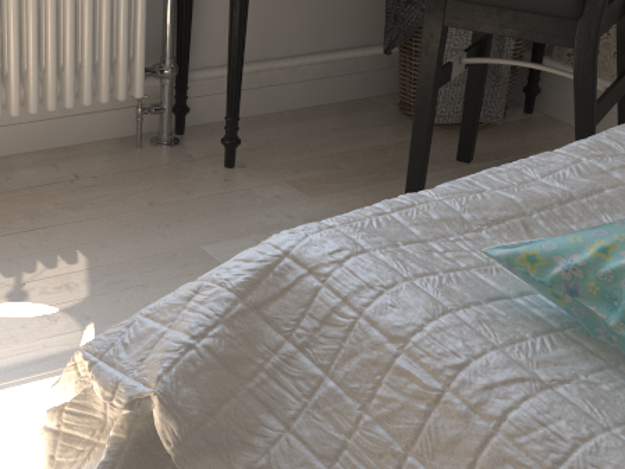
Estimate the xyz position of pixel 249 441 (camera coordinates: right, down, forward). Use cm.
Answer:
(-8, 25, 148)

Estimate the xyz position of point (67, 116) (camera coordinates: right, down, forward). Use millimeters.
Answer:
(-627, -304, 3103)

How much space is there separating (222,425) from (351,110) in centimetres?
216

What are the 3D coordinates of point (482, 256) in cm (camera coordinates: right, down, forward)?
(21, 3, 155)

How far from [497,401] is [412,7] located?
214cm

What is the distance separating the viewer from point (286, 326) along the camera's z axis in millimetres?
1529

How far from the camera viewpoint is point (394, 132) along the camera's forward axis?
341 cm

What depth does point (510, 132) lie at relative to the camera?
347cm

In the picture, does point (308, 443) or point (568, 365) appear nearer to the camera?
point (568, 365)

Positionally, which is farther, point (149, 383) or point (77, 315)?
point (77, 315)

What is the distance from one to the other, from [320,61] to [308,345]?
2102 mm

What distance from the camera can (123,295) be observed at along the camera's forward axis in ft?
7.96

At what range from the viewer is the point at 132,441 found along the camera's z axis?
1558 mm

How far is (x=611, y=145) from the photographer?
1850 mm

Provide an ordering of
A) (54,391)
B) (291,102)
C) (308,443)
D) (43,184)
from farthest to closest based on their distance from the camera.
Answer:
1. (291,102)
2. (43,184)
3. (54,391)
4. (308,443)

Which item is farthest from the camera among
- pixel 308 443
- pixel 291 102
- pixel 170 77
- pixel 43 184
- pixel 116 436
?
pixel 291 102

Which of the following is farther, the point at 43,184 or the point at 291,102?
the point at 291,102

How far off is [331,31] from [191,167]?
0.70 metres

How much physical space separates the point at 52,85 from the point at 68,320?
77cm

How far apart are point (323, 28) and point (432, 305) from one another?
7.12 feet

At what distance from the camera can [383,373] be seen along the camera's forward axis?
55.1 inches

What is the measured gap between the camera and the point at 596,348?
136cm

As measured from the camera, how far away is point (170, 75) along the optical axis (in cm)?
311
